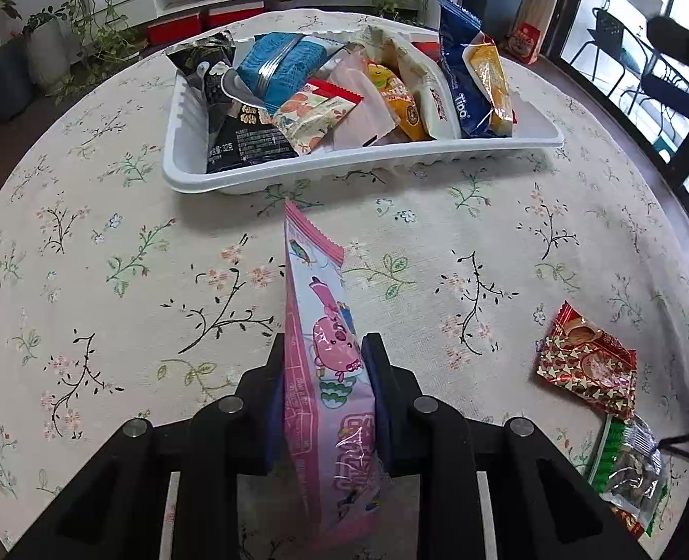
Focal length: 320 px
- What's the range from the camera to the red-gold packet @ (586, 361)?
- Approximately 11.8 centimeters.
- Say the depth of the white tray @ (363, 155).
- Approximately 14.5 centimeters.
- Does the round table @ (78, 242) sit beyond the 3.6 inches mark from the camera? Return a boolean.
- True
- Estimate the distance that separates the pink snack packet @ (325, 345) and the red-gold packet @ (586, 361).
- Approximately 12.7 centimeters.
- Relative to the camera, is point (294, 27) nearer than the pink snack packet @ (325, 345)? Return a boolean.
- False
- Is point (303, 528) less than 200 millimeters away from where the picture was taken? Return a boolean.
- True
